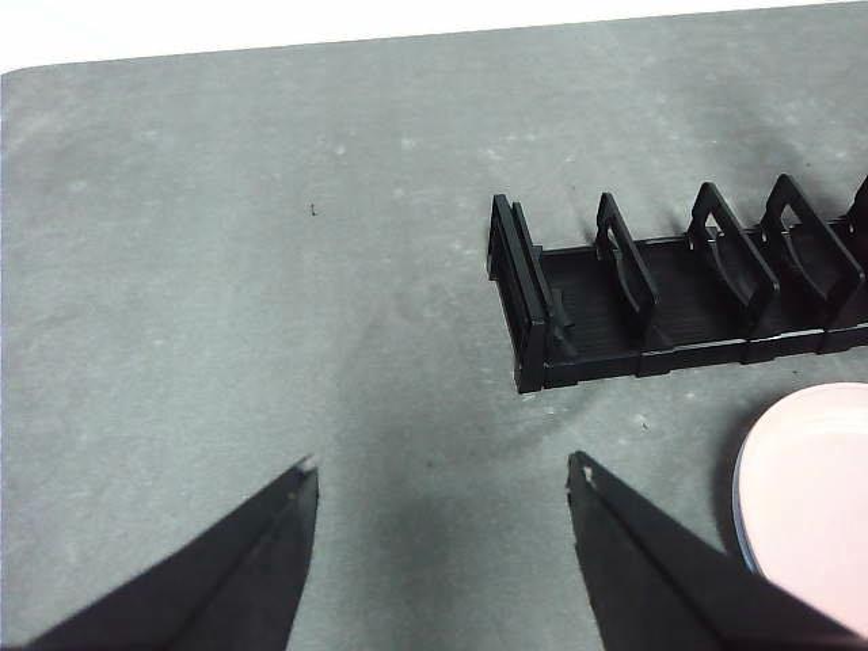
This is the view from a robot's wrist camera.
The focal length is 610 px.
[request] How far does the pink plate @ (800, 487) lie from the point of view of this shot? (in centimetres) Just the number.
[reply] 37.7
[request] Gripper-to-pink plate alignment offset, please. (in centimetres)
[reply] 21.6 to the right, 15.3 down
